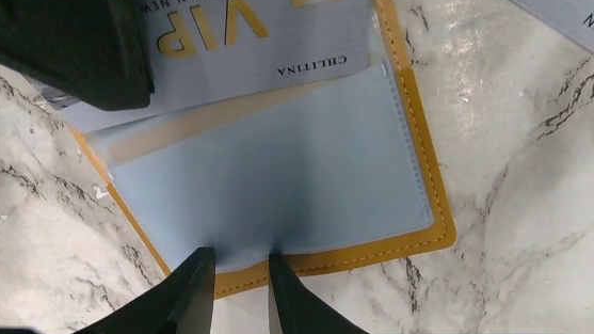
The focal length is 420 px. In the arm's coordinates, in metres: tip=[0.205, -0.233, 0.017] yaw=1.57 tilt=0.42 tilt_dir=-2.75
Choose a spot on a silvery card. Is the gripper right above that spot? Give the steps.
Silvery card: pixel (237, 22)
Where the gripper would land: (239, 260)
Error right in the image ≈ 0.003 m
Error up in the image ≈ 0.079 m
Image right, in the arm's axes = (cos(yaw), sin(yaw)) = (cos(1.57), sin(1.57)) = (0.001, 1.000)
Image up, in the arm's axes = (-sin(yaw), cos(yaw)) = (-1.000, 0.001)
Move = error right * image right + error up * image up = 0.003 * (0.001, 1.000) + 0.079 * (-1.000, 0.001) = (-0.079, 0.003) m
New position = tip + move = (0.205, -0.233) + (-0.079, 0.003) = (0.126, -0.230) m
Length of the move = sqrt((-0.079)^2 + 0.003^2) = 0.079 m
Lined up (within 0.02 m)? 0.079 >= 0.02, so no
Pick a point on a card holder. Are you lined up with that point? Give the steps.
Card holder: pixel (318, 172)
Where the gripper would land: (239, 260)
Error right in the image ≈ 0.026 m
Error up in the image ≈ 0.036 m
Image right, in the arm's axes = (cos(yaw), sin(yaw)) = (cos(1.57), sin(1.57)) = (0.001, 1.000)
Image up, in the arm's axes = (-sin(yaw), cos(yaw)) = (-1.000, 0.001)
Move = error right * image right + error up * image up = 0.026 * (0.001, 1.000) + 0.036 * (-1.000, 0.001) = (-0.036, 0.026) m
New position = tip + move = (0.205, -0.233) + (-0.036, 0.026) = (0.169, -0.207) m
Length of the move = sqrt((-0.036)^2 + 0.026^2) = 0.044 m
Lined up (within 0.02 m)? 0.044 >= 0.02, so no
